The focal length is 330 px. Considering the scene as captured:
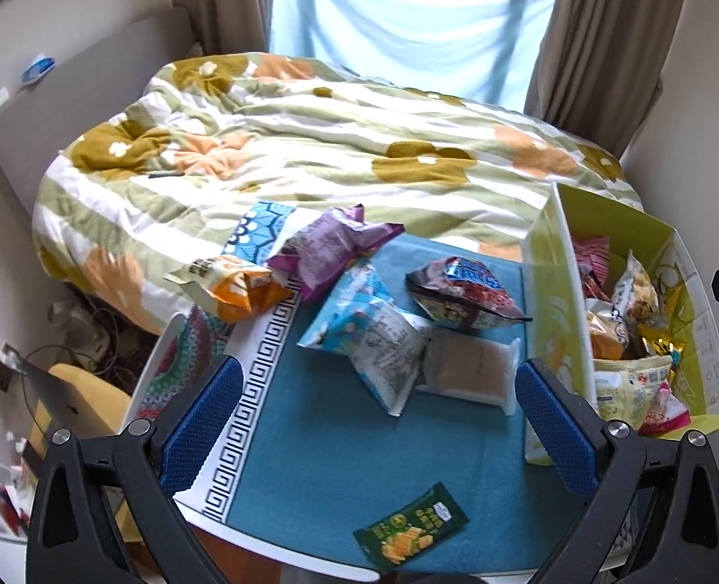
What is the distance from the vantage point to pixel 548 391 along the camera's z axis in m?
0.085

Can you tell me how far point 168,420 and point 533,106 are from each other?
1.612 metres

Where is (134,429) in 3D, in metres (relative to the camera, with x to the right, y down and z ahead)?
(-0.062, 0.038, 0.068)

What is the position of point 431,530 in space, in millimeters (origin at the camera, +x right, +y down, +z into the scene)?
(64, 230, 247)

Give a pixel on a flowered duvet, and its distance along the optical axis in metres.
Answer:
(328, 144), 0.880 metres

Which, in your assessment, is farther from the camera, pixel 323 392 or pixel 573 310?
pixel 323 392

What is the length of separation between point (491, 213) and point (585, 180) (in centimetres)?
47.4

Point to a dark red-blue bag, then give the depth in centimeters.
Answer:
[466, 295], 30.3 centimeters

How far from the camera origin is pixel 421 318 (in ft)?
1.161

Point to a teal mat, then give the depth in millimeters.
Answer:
(328,452), 294 millimeters

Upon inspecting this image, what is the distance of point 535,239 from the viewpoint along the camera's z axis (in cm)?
38.1

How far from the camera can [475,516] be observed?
0.254 metres

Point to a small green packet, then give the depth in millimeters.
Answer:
(411, 526), 250 millimeters

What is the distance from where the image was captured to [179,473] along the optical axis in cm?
6.7

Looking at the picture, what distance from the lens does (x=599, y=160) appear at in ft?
3.140

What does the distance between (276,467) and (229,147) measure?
2.996ft

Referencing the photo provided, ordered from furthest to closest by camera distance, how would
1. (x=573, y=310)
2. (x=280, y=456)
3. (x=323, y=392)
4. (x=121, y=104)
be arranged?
1. (x=121, y=104)
2. (x=323, y=392)
3. (x=280, y=456)
4. (x=573, y=310)

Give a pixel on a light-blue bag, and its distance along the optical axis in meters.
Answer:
[352, 321], 0.297 meters

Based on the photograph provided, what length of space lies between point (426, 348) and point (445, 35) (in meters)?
1.446

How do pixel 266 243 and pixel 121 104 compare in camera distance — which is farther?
pixel 121 104

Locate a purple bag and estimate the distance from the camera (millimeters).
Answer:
(328,250), 334 millimeters

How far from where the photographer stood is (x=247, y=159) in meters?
0.840

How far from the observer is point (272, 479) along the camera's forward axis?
0.887 ft
